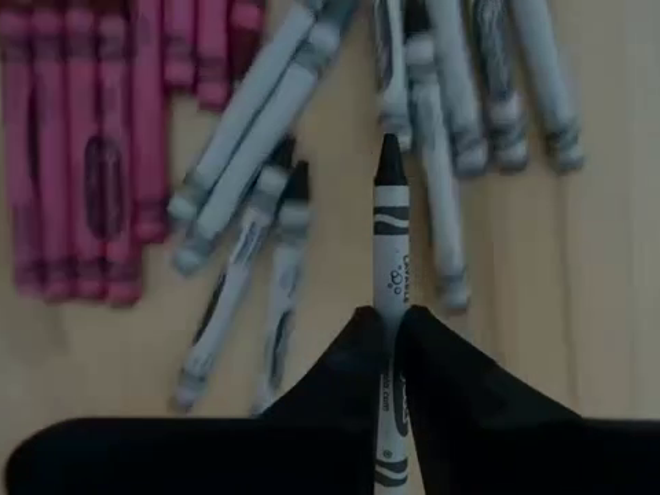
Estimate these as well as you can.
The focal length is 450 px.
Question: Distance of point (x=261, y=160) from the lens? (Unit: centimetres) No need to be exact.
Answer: 13 centimetres

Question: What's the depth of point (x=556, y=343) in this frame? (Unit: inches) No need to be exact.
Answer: 6 inches

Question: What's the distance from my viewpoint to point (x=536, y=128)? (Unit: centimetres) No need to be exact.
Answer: 13 centimetres

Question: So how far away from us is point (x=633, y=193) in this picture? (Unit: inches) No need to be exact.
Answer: 5 inches

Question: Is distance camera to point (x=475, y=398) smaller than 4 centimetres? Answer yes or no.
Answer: No

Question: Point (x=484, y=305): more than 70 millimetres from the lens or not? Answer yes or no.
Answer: Yes

